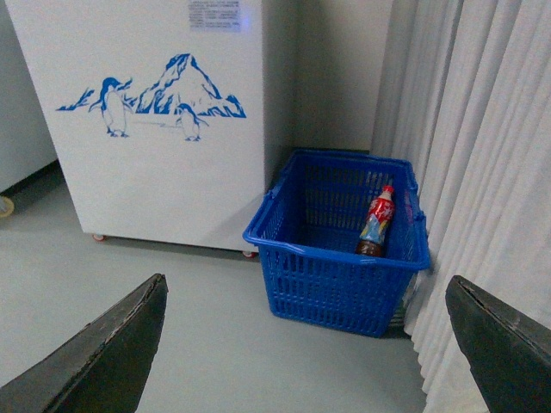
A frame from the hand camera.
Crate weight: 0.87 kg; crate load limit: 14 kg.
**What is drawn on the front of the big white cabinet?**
It has a blue line drawing of mountains and penguins.

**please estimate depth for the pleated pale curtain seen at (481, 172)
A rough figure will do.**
436 mm

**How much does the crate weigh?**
The crate weighs 0.87 kg.

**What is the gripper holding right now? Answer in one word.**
Nothing

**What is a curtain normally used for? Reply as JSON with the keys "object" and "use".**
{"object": "curtain", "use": "covering a window or screening off a space"}

